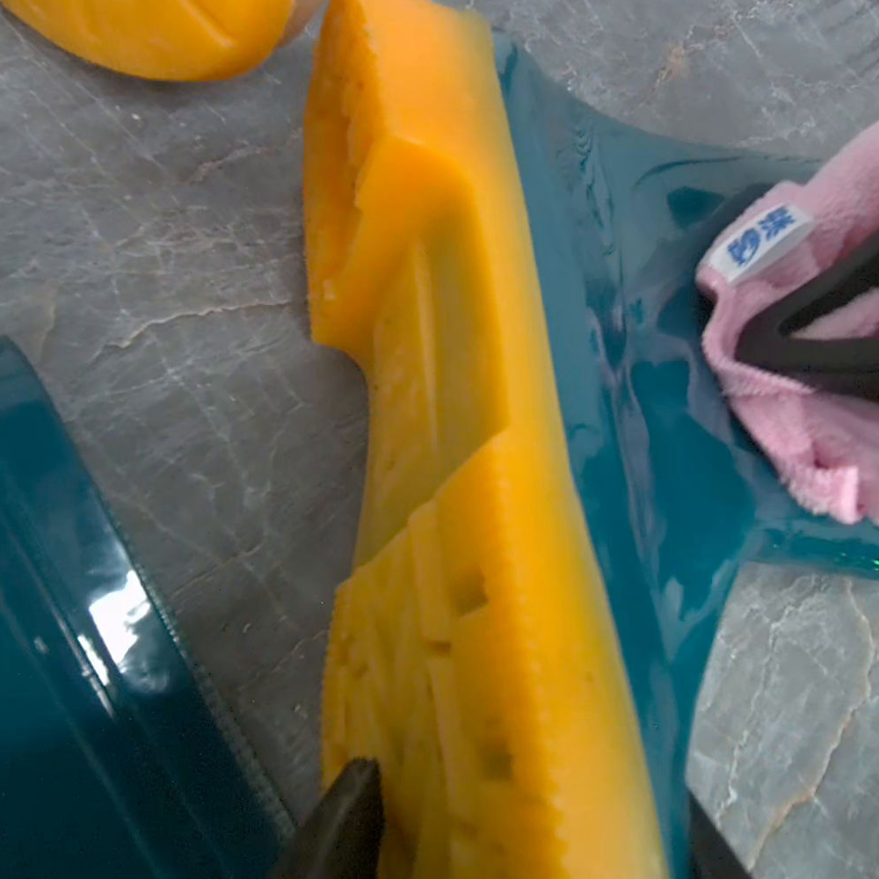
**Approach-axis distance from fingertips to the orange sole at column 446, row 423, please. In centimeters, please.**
I'd say 2.3 centimeters.

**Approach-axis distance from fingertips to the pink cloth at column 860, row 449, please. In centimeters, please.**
I'd say 6.7 centimeters.

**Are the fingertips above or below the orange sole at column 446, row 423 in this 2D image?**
The fingertips appear below the orange sole at column 446, row 423 in the 2D image.

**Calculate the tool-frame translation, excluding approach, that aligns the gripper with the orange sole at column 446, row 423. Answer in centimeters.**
Go 1.0 centimeters to the left and 4.8 centimeters up.

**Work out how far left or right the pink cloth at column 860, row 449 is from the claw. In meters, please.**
Just about 0.086 meters to the right.

